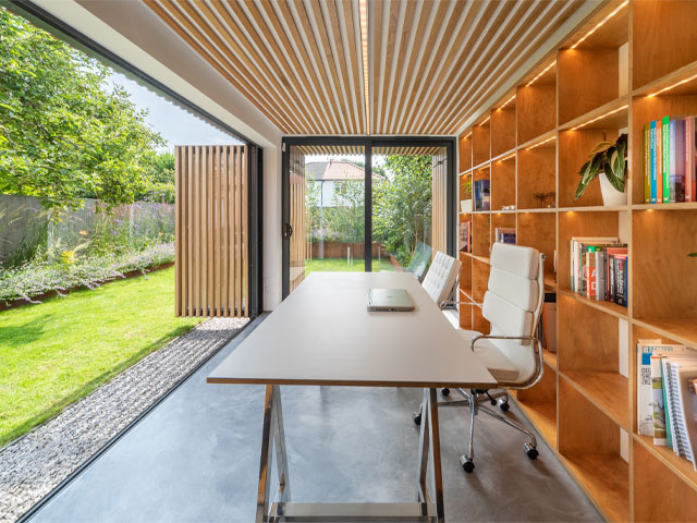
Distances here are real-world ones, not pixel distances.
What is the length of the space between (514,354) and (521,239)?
0.99 meters

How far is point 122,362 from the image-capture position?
10.2ft

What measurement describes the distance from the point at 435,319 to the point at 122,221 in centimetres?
225

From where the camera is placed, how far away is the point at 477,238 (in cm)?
421

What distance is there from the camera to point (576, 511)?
5.84 feet

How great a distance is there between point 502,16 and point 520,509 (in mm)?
2790

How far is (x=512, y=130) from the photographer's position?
357 centimetres

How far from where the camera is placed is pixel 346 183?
5.72m

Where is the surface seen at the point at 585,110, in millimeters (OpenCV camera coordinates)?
(1421, -905, 2193)

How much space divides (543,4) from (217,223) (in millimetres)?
4065

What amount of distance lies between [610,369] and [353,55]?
280 cm

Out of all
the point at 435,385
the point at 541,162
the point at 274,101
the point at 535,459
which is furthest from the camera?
the point at 274,101

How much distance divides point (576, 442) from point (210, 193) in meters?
4.54

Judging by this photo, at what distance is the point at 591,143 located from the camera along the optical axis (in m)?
2.23

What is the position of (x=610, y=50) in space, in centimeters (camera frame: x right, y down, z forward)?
(156, -126, 218)

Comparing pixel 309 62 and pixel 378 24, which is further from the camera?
pixel 309 62

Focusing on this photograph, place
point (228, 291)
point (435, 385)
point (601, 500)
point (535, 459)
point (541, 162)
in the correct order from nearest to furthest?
point (435, 385)
point (601, 500)
point (535, 459)
point (541, 162)
point (228, 291)

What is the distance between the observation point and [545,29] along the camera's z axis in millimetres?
2404

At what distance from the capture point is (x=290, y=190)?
5660 mm

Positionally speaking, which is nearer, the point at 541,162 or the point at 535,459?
the point at 535,459

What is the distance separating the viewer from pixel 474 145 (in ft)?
14.0

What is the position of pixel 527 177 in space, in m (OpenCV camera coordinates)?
(1.41, -0.66, 2.88)

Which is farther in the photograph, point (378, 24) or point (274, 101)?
point (274, 101)
